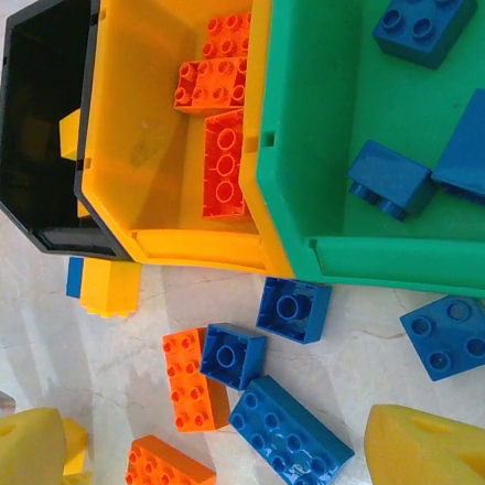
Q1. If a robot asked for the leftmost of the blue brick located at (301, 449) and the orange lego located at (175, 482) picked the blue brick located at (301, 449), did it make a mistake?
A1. Yes

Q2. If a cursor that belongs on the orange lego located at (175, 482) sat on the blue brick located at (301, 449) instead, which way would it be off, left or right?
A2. Right

